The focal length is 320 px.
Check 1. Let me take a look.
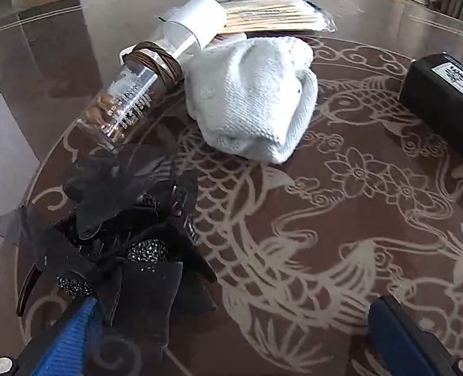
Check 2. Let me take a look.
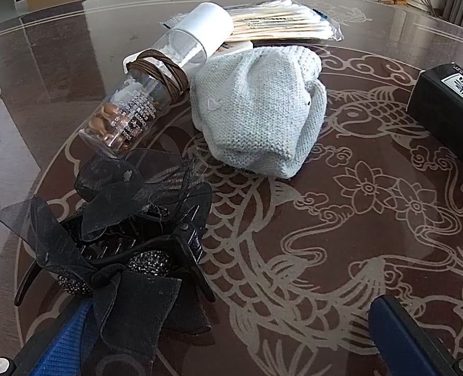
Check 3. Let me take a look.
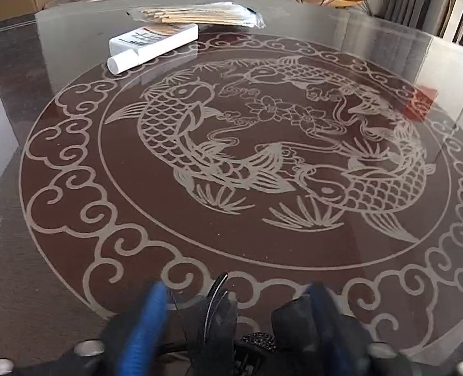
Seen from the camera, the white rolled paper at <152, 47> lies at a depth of 0.244m.
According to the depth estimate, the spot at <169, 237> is 0.139m from the camera.
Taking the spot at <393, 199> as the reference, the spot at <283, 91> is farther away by 0.066m.
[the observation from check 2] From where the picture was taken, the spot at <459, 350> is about 0.091m away.
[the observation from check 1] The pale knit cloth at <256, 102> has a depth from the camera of 0.129m.
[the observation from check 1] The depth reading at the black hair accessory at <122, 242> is 0.098m.
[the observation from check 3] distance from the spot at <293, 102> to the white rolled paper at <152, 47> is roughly 0.126m
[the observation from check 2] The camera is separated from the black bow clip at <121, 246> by 0.100m.
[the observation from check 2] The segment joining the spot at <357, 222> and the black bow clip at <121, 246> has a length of 0.096m.
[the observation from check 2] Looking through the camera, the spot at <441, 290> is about 0.108m away.
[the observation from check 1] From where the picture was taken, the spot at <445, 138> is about 0.165m away.
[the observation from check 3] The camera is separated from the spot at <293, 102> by 0.224m.
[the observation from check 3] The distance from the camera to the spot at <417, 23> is 2.006m.
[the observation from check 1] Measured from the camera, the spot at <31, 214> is 0.100m away.
